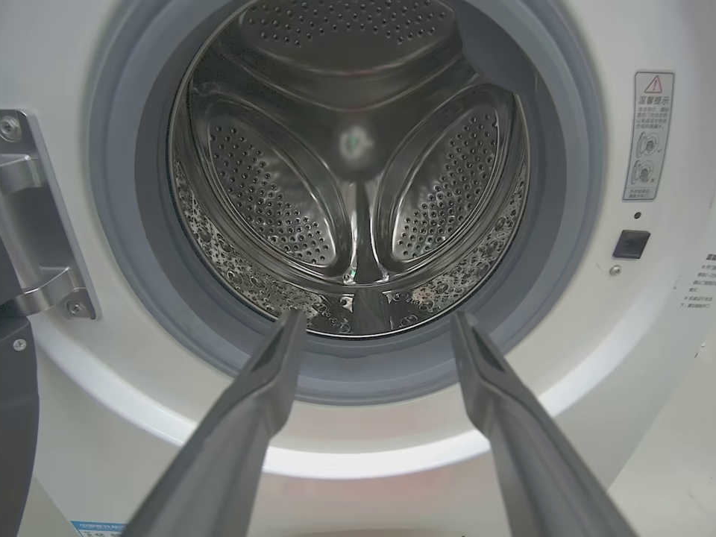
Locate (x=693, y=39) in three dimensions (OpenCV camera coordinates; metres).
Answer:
(0.172, -0.119, 0.176)

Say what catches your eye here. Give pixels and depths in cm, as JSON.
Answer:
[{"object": "silver door hinge", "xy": [30, 216], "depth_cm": 24.2}]

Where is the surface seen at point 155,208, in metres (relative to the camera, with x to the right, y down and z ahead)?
(-0.143, -0.042, 0.272)

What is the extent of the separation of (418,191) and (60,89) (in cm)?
46.2

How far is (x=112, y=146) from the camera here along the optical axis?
22.9cm

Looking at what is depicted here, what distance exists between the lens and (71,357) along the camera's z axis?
27.0 cm

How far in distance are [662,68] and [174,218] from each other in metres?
0.335

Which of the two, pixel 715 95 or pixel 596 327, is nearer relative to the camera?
pixel 715 95

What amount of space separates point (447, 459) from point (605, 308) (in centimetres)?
18.5

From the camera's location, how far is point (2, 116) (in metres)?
0.209

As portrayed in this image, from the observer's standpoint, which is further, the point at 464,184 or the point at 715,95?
the point at 464,184

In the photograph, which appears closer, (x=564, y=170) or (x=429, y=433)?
(x=564, y=170)

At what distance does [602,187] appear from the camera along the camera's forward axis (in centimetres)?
21.7

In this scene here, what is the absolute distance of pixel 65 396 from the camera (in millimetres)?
279

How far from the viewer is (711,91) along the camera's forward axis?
18.6cm

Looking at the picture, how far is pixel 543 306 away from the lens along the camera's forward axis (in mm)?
259

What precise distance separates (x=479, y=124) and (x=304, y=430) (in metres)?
0.474

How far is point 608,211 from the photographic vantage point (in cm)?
22.4
